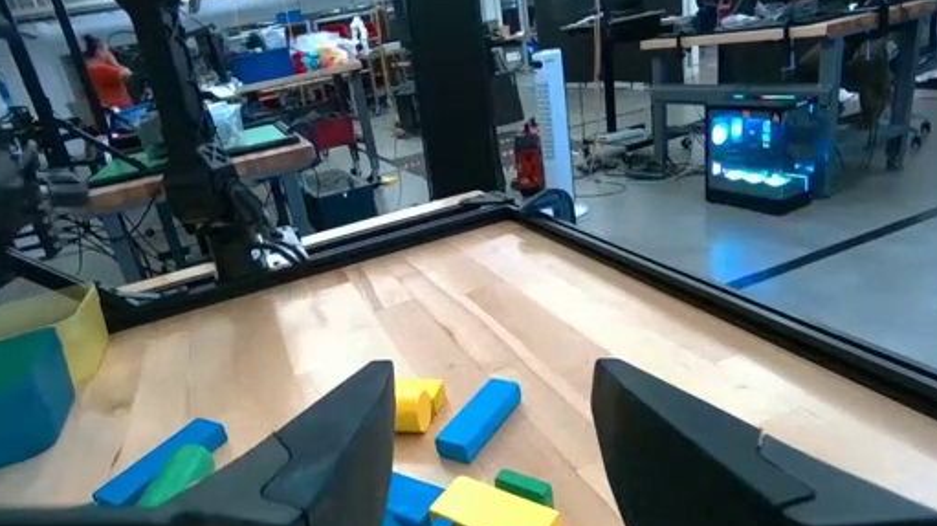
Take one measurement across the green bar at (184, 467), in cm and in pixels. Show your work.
Real span ≈ 5.2 cm
Edge pixels: (140, 497), (210, 450)
Span in pixels = √((210 - 140)² + (497 - 450)²) = 84 px
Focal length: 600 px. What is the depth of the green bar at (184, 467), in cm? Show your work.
Depth = focal length · real span / span in pixels = 600 · 5.2 / 84 = 37.1 cm
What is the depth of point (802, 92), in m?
3.035
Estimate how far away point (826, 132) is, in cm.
305.6
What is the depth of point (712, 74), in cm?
372.1
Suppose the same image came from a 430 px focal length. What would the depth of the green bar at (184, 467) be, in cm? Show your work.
Depth = focal length · real span / span in pixels = 430 · 5.2 / 84 = 26.6 cm
